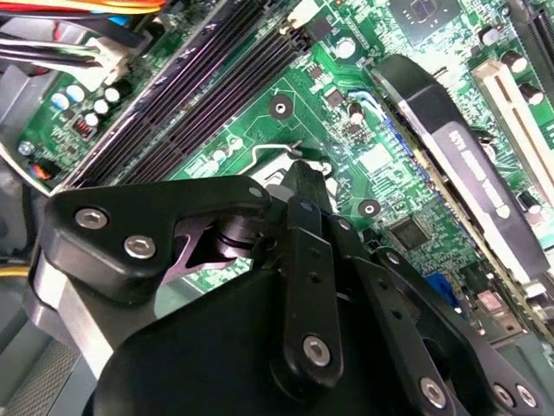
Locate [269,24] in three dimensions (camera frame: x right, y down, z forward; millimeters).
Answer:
(-3, -77, 145)

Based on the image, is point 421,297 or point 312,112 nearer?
point 421,297

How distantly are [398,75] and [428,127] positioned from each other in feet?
0.07

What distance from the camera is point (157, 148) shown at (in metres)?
0.17

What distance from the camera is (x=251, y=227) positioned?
113 mm

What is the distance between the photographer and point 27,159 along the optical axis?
18.4cm

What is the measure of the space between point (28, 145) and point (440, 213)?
0.23m

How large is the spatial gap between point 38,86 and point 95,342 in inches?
6.49

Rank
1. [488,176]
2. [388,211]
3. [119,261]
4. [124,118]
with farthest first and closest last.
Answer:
[388,211] → [124,118] → [488,176] → [119,261]

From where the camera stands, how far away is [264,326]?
0.235ft

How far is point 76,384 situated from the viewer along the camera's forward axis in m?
0.15

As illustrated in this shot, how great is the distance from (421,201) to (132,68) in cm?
16.2

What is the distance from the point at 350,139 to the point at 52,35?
0.471 feet

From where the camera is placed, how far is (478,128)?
164 millimetres

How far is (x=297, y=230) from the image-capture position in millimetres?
99

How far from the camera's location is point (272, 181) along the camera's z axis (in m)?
0.18

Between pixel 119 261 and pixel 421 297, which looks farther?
pixel 421 297

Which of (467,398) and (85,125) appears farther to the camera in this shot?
(85,125)

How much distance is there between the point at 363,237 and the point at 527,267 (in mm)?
93

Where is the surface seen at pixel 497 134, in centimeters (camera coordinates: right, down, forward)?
(10.7, -3.5, 16.5)

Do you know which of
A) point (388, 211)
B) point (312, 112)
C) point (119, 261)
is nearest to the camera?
point (119, 261)

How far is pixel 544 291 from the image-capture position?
13.9 cm

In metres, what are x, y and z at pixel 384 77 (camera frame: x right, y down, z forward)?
(0.035, -0.041, 0.110)
